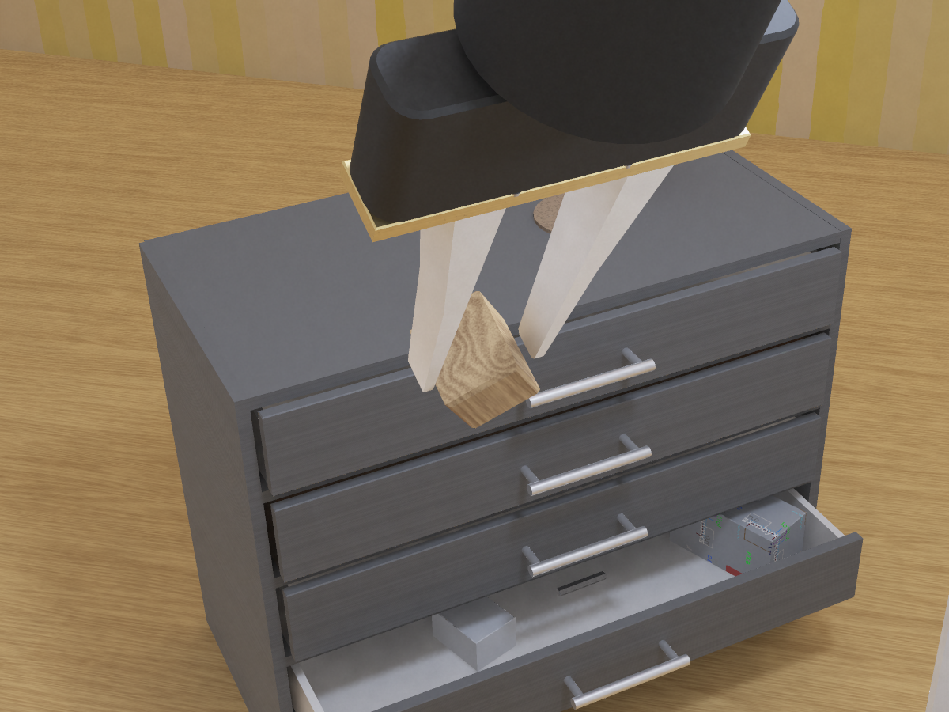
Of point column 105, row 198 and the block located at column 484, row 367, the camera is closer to the block located at column 484, row 367.
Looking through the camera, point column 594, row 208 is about 16.3 inches away.
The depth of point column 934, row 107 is 102.0 inches.
